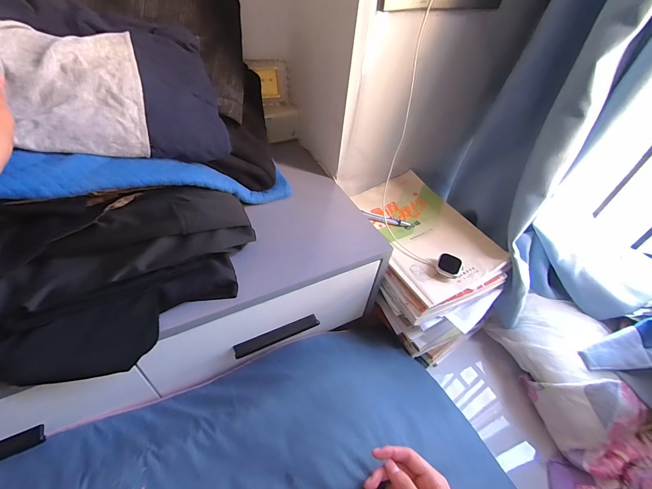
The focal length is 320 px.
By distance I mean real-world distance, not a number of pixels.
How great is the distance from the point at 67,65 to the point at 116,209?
0.179 m

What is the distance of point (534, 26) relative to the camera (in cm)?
54.1

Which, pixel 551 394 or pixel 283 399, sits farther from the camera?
pixel 551 394

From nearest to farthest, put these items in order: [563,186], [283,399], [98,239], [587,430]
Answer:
[98,239]
[283,399]
[587,430]
[563,186]

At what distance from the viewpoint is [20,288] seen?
0.338 metres

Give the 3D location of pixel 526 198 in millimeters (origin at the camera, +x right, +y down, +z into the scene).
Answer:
(341, -77, 541)

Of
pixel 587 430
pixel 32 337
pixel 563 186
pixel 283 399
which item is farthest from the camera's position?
pixel 563 186

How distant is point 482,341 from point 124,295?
69.8 cm

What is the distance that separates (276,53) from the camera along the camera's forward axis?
641 millimetres

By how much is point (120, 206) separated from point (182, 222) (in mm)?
80

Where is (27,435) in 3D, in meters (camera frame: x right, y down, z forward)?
(-0.367, 0.235, 0.391)

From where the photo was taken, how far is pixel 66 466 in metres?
0.373

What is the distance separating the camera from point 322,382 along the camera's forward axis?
18.98 inches

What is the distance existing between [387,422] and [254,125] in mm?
560

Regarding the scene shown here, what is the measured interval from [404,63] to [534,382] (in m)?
0.619

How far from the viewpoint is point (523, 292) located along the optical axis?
0.596 meters

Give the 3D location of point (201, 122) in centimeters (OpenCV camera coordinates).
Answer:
(-18.6, -18.3, 47.8)

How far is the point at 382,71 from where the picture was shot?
1.754 ft

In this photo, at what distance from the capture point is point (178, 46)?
0.495m

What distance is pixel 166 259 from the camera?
0.400m

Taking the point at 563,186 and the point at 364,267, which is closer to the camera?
the point at 364,267

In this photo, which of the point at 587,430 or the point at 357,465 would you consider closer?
the point at 357,465

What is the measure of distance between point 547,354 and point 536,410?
0.107 m
